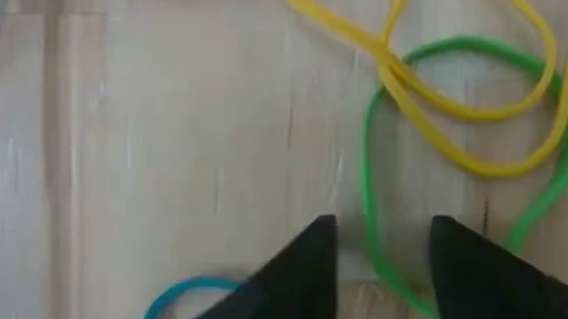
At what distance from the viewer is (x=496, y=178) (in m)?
0.104

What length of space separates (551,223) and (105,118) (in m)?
0.110

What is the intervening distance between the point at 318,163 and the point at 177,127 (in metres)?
0.036

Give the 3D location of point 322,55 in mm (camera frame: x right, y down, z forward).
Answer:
(10, -25, 111)

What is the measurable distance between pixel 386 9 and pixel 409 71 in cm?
1.6

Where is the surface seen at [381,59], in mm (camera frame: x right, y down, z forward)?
(23, -23, 107)

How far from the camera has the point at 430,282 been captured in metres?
0.106

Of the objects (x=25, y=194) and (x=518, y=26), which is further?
(x=25, y=194)

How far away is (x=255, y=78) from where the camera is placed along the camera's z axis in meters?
0.114

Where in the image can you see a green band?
(371,181)

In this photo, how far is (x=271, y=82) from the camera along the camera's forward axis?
11.3cm

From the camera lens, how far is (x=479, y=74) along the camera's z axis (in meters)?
0.105

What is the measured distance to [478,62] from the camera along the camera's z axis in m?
0.105

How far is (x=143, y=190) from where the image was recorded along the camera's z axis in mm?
119

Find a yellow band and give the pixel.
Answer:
(468,114)

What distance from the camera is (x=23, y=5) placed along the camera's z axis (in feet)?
0.408
